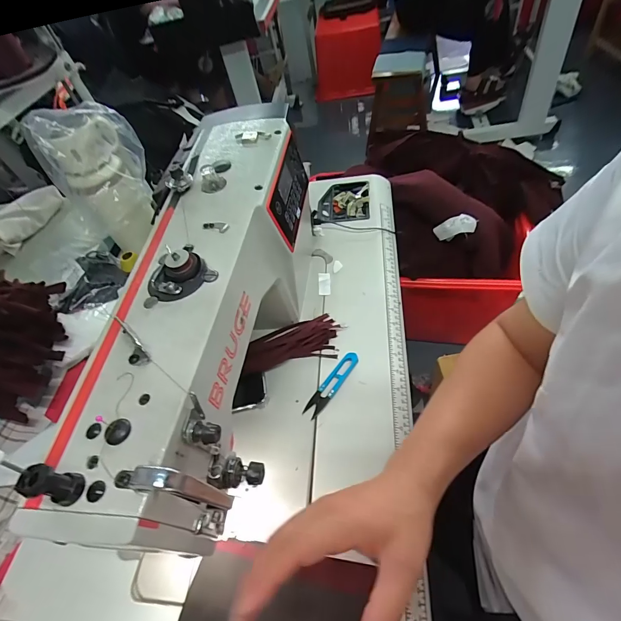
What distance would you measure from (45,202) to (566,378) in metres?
0.889

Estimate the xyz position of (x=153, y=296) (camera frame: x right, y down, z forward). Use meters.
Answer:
(-0.133, -0.012, 0.304)

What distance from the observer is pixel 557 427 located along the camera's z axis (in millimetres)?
262

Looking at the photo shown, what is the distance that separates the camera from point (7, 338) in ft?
1.511

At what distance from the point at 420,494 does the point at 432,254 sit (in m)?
0.794

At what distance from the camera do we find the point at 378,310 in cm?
52.9

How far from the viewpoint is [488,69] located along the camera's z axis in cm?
170.3

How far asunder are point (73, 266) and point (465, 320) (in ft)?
3.474

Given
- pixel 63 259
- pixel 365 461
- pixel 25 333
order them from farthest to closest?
pixel 63 259 → pixel 25 333 → pixel 365 461

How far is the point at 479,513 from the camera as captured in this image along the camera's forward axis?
0.397 meters

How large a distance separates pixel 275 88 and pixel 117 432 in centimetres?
224.8

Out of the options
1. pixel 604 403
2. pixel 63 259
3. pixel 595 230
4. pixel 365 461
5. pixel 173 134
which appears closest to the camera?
pixel 604 403

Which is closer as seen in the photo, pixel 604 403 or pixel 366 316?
pixel 604 403

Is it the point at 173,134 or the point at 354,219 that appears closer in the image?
the point at 354,219

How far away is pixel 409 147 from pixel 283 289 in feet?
2.764

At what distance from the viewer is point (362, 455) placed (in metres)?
0.417

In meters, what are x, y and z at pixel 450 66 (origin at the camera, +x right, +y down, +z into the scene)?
(0.855, -1.492, 2.193)

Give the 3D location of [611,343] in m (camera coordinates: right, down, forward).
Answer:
(0.185, 0.021, 0.221)

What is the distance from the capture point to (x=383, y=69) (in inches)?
58.15

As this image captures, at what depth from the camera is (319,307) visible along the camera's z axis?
0.542 meters

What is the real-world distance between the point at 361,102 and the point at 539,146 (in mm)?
959

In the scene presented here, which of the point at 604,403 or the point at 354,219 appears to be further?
the point at 354,219

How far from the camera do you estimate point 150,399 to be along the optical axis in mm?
247
